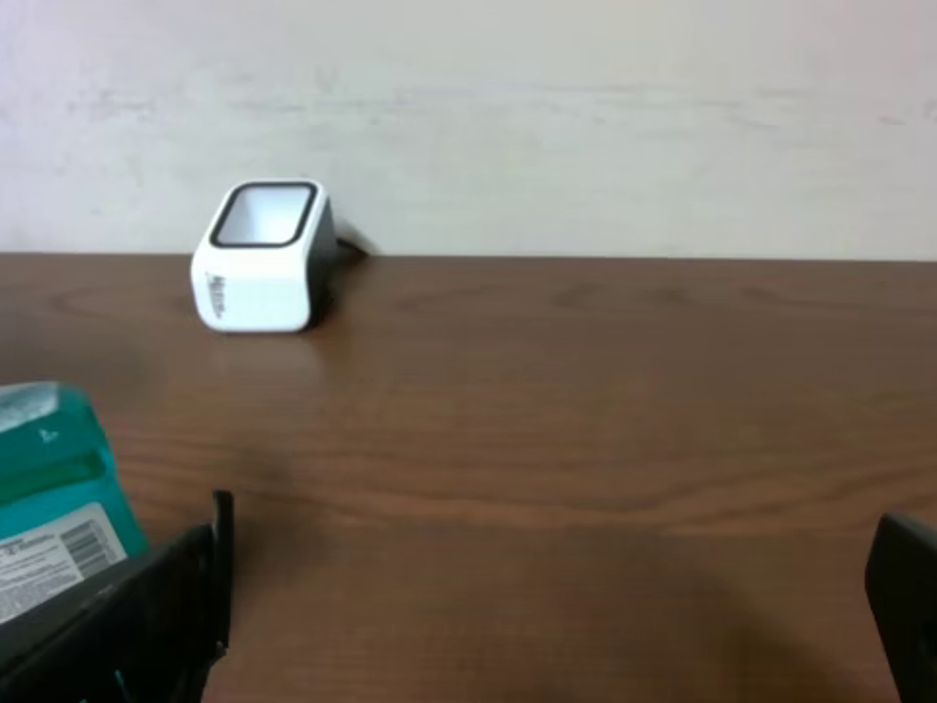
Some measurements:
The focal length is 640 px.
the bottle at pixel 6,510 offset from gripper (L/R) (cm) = 16 to the left
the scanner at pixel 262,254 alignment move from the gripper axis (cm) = 20 to the left / 6 down
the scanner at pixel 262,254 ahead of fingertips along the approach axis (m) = 0.38
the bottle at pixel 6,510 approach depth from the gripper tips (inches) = 3
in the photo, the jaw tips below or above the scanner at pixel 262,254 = below
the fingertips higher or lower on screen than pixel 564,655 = higher
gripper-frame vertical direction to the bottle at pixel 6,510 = down
